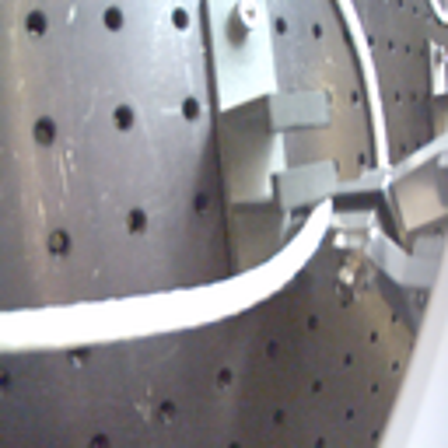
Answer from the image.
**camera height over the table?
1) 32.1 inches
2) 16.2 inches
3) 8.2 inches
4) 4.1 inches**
4) 4.1 inches

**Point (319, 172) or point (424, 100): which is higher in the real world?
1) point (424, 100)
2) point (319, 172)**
2) point (319, 172)

